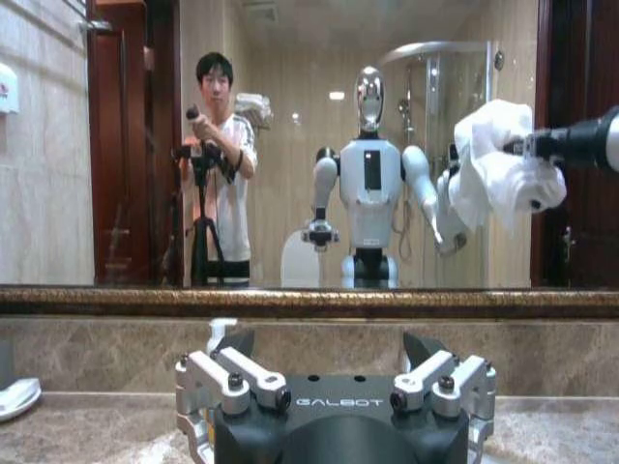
Question: Depth of the surface at (528,340) from the viewer? Answer in a sentence.
Answer: That's 334 mm.

Question: what depth is the towel @ (498,159) at
Tell me briefly.
Answer: Maybe 324 mm.

Question: Which one is closer up, the surface at (82,268) or the surface at (59,331)? Tell me briefly.
Answer: The surface at (59,331), it seems.

Question: How far does the surface at (397,178) sit from the tabletop @ (58,429)? Tell me briefly.
Answer: Straight line: 616 mm.

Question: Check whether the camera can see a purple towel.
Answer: no

